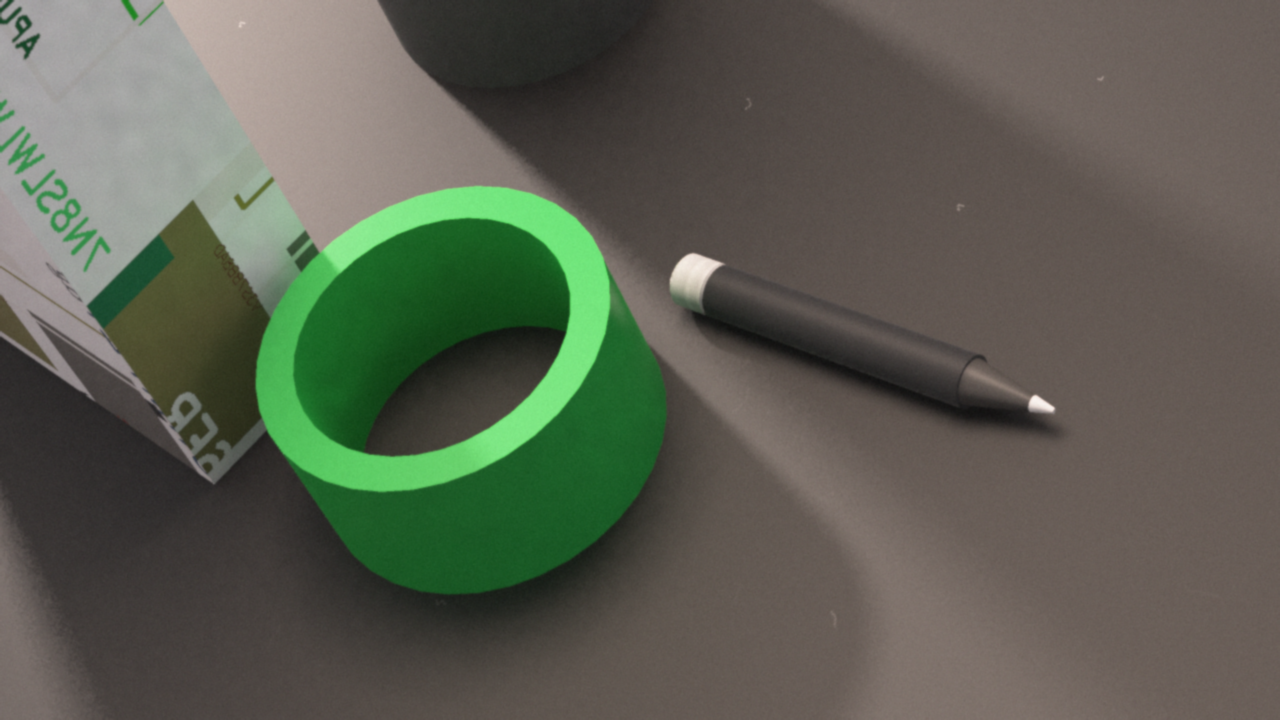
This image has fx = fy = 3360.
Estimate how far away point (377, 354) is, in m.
0.908
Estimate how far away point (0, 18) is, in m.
0.799
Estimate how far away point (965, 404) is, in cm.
84.9
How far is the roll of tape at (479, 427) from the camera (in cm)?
91.2
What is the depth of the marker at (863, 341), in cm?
87.1
